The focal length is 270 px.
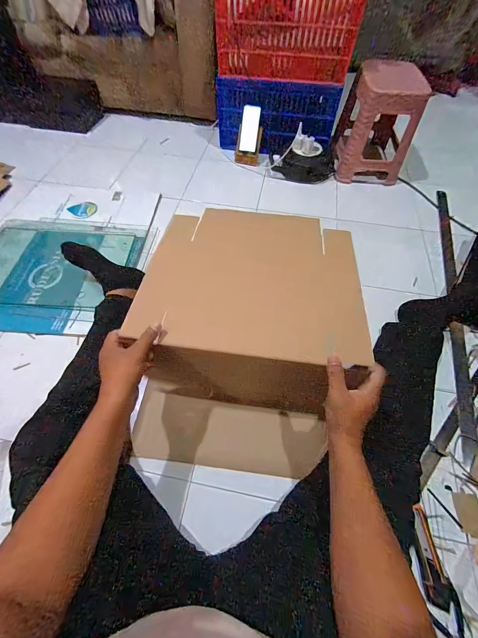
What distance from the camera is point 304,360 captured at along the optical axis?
59.7cm

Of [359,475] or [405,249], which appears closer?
[359,475]

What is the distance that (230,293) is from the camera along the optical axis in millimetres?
635

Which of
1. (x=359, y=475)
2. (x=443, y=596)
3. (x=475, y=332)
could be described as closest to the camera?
(x=359, y=475)

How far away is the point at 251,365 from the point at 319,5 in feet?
3.547

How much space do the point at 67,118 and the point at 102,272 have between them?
113.7 cm

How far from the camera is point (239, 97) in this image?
0.996 metres

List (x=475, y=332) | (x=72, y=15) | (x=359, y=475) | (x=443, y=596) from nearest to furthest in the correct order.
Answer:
(x=359, y=475), (x=443, y=596), (x=475, y=332), (x=72, y=15)

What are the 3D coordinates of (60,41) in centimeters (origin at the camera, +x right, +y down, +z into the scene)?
(-74.7, -116.2, 111.9)

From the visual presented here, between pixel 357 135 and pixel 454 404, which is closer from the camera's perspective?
pixel 454 404

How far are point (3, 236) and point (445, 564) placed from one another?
4.431 ft

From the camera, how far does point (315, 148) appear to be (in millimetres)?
1001

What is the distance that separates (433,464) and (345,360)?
29.0 cm

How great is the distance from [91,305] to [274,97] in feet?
3.224

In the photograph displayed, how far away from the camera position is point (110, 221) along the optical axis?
928 millimetres

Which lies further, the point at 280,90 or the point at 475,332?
the point at 280,90

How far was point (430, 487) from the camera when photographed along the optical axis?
1.774 feet

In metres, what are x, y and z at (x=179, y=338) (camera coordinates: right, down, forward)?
(-0.135, 0.044, 0.603)

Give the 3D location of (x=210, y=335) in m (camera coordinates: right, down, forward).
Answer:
(-0.067, 0.039, 0.629)

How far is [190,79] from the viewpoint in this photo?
114.7 cm

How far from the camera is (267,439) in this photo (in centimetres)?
59.8

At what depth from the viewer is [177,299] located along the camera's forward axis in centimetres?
60.1

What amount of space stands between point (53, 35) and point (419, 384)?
184.4cm
